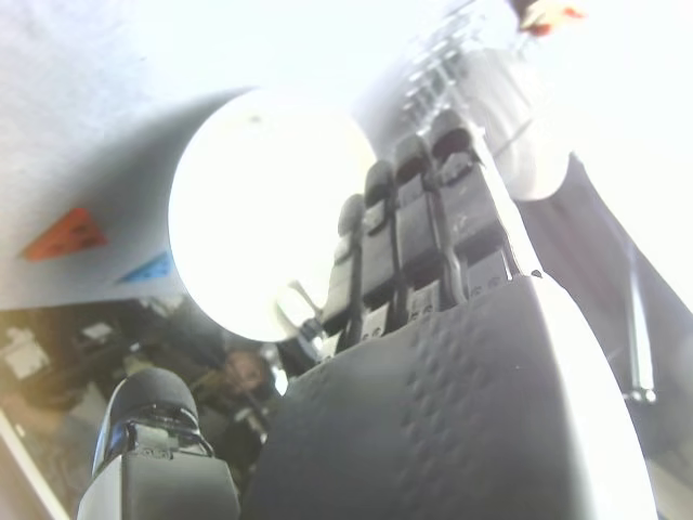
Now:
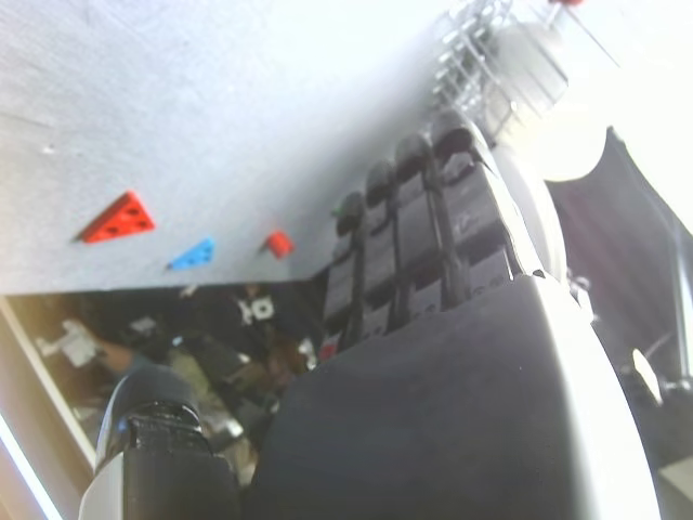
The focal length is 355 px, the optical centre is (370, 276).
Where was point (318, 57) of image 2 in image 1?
[287, 76]
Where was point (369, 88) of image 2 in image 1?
[340, 105]
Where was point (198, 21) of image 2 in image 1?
[158, 37]
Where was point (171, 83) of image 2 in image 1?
[127, 99]
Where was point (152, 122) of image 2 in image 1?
[104, 138]
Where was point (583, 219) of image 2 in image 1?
[543, 234]
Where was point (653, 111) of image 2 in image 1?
[611, 138]
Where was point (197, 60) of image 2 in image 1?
[156, 76]
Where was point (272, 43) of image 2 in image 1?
[238, 61]
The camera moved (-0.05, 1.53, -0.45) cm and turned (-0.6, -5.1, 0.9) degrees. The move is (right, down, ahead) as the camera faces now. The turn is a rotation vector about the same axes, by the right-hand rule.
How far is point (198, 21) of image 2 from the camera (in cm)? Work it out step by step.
Match in image 1: (158, 37)
Lens distortion: small
Corrected for the turn = (158, 37) rotated by (0.6, 5.1, -0.9) degrees = (194, 46)
Disparity in y = 46 - 21 = 25 px
Pixels from centre = 46 - 276 = -230 px
Depth = (focal length * move down - pixels from centre * move ahead) / disparity = (355 * 1.53 - (-230) * (-0.45)) / 25 = (543.15 - 103.5) / 25 = 439.65 / 25 = 17.6 cm
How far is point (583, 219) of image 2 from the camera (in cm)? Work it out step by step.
Match in image 1: (543, 234)
Lens distortion: small
Corrected for the turn = (543, 234) rotated by (0.6, 5.1, -0.9) degrees = (584, 225)
Disparity in y = 225 - 219 = 6 px, too small to triangulate
Depth by eye ~ 87.8 cm
